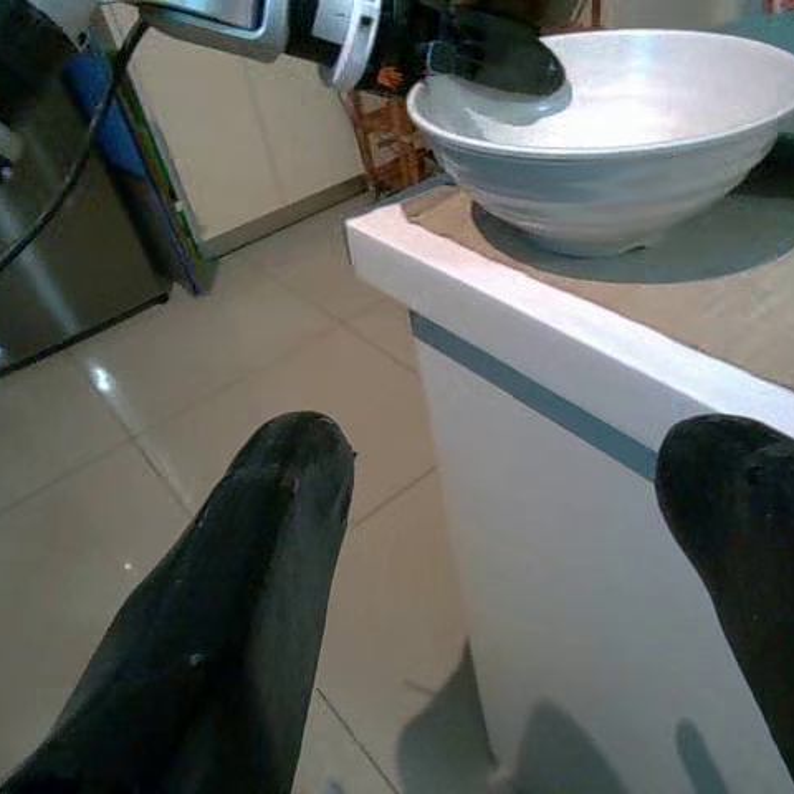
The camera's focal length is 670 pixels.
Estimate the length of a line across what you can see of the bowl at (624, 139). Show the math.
True size ≈ 12.5 cm
Endpoints: (438, 155), (781, 127)
Size in the image = √((781 − 438)² + (155 − 127)²) = 344 px
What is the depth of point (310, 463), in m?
0.09
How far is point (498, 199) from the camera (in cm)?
26.6
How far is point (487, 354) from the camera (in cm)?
34.0
